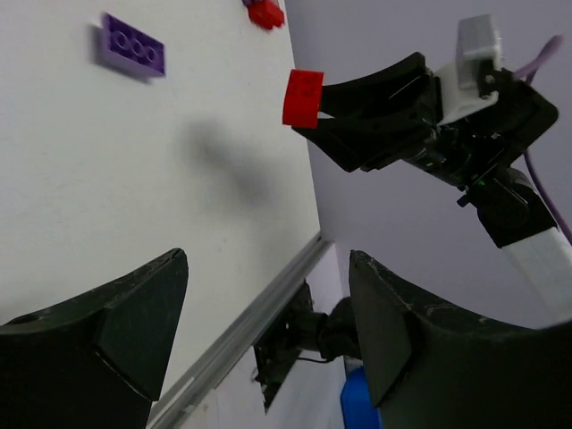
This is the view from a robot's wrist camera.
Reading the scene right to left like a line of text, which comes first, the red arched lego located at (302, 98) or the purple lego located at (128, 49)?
The red arched lego.
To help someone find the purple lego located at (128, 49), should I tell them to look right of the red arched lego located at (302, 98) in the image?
No.
